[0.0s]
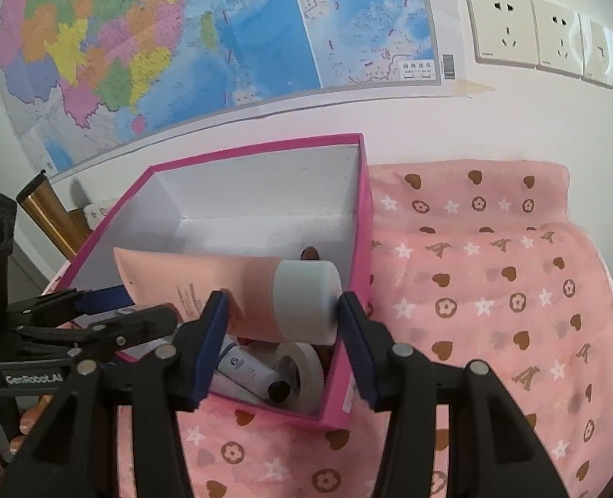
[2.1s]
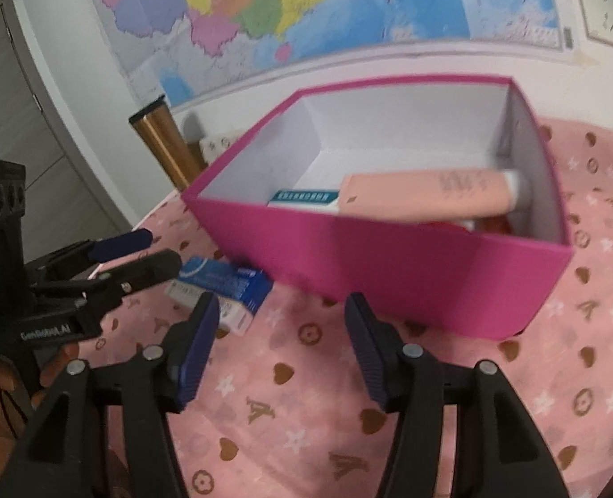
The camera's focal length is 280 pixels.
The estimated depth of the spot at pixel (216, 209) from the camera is eight inches.
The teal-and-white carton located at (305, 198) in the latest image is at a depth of twelve inches.
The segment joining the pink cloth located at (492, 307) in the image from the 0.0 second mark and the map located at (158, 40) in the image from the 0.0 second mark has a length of nineteen inches.
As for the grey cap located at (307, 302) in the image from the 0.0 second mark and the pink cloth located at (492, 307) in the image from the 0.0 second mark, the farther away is the pink cloth.
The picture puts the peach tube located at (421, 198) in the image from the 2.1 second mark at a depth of eight inches.
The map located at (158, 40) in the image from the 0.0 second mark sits nine inches from the camera.
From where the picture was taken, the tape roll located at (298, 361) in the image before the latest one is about seven inches away.
